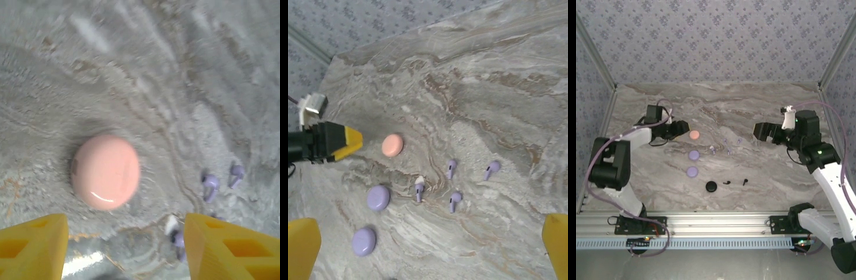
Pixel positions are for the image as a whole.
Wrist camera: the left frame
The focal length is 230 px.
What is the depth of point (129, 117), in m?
0.181
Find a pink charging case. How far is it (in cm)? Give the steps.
Position in the image: (106, 171)
Edge pixels: (80, 197), (132, 146)
Size in the image = √((132 - 80)² + (197 - 146)²) = 73 px
True size ≈ 4.8 cm
Depth = focal length · true size / size in the image = 230 · 4.8 / 73 = 15.1 cm
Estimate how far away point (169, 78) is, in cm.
21.3
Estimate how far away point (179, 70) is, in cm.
22.4
